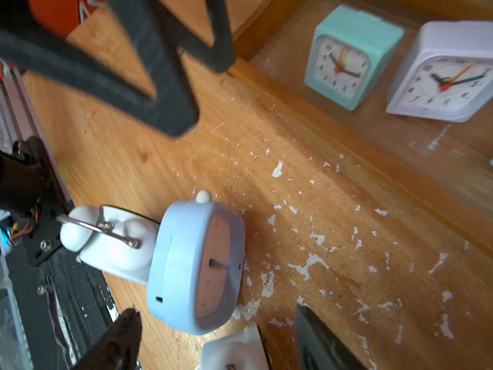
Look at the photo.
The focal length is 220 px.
tip-to-light-blue square alarm clock near x=356, y=42 offset (cm; count left and down and forward as positive) ... -10.9, -10.9, +14.5
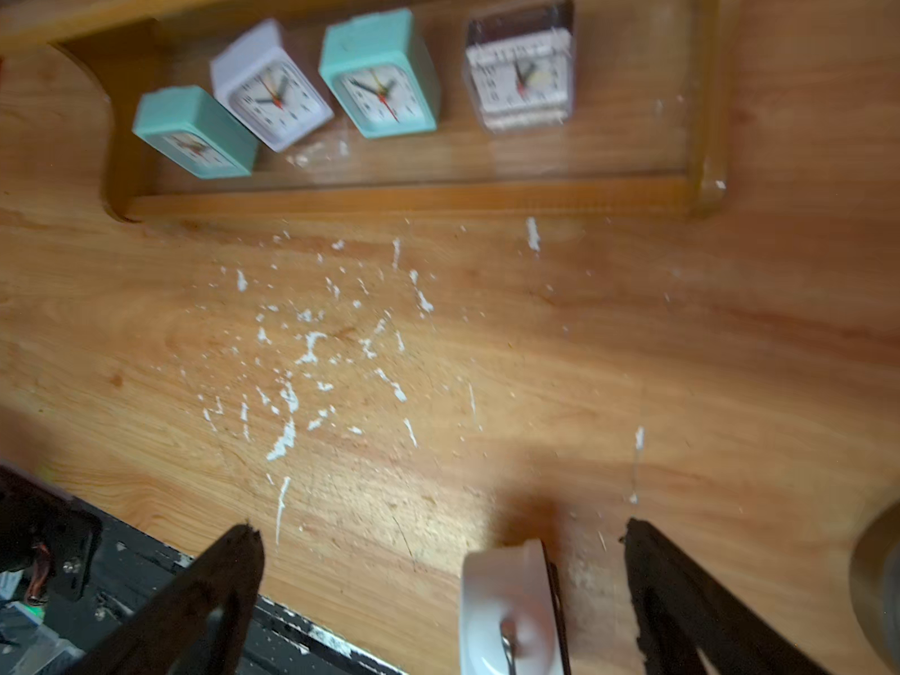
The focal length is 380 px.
tip-to-teal cube near x=183, y=122 offset (cm; count left and down and forward as positive) ... +18.7, -9.0, +24.0
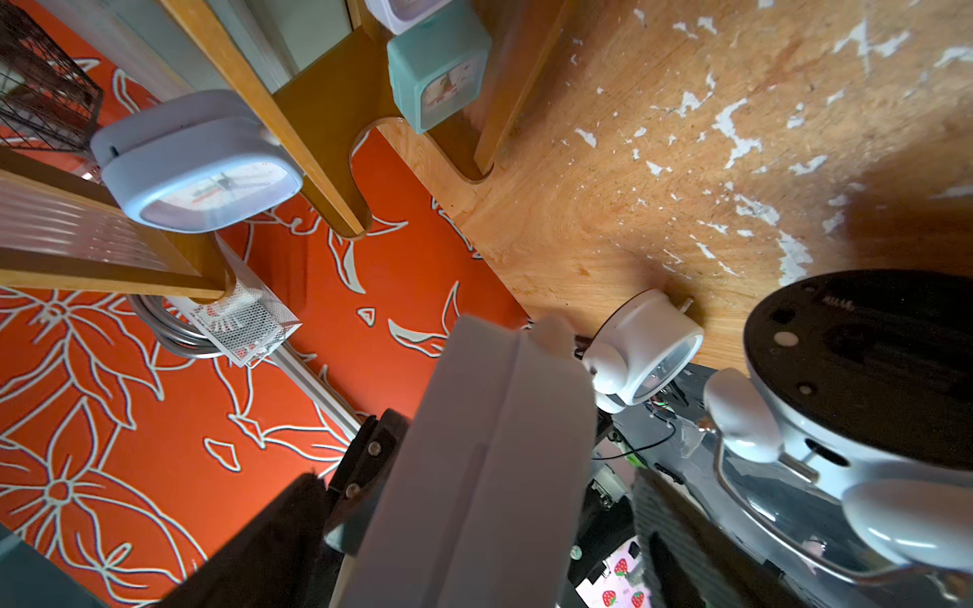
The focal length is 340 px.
tip-to-clock near x=197, y=167 offset (cm; count left and down and forward as positive) ... +14.8, -6.4, +12.5
